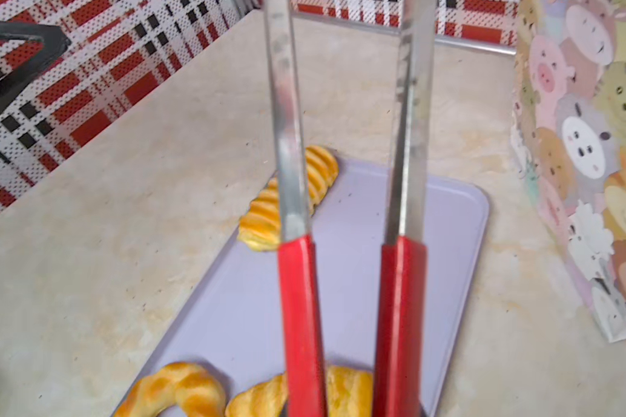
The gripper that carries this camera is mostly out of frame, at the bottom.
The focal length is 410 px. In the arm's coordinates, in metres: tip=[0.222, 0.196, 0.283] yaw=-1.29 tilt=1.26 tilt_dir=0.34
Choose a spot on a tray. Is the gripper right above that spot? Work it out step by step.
Tray: pixel (223, 334)
Going straight down, the gripper lands at: (346, 416)
Gap right in the picture ≈ -0.176 m
Gap up in the picture ≈ 0.162 m
Picture right, in the arm's axes = (cos(yaw), sin(yaw)) = (cos(-1.29), sin(-1.29)) = (0.277, -0.961)
Picture up, in the arm's axes = (-sin(yaw), cos(yaw)) = (0.961, 0.277)
Move = gap right × picture right + gap up × picture up = -0.176 × (0.277, -0.961) + 0.162 × (0.961, 0.277) = (0.107, 0.214) m
Goal = tip + move = (0.222, 0.196) + (0.107, 0.214) = (0.329, 0.410) m
Length of the move = √(0.107² + 0.214²) = 0.239 m
Lined up (within 0.02 m)? 0.239 ≥ 0.02, so no
